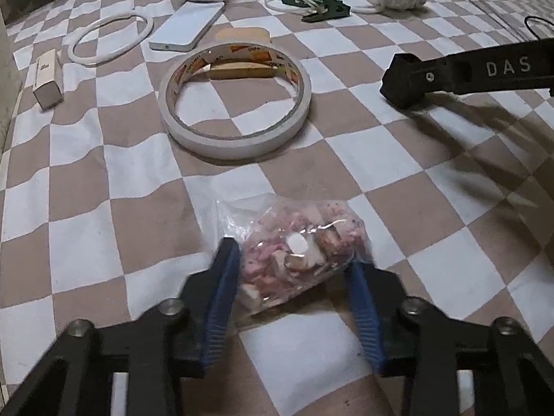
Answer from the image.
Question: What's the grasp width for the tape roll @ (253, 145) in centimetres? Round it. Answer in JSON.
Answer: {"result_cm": 9}

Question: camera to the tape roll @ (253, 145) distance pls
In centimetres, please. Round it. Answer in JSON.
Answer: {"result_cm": 16}

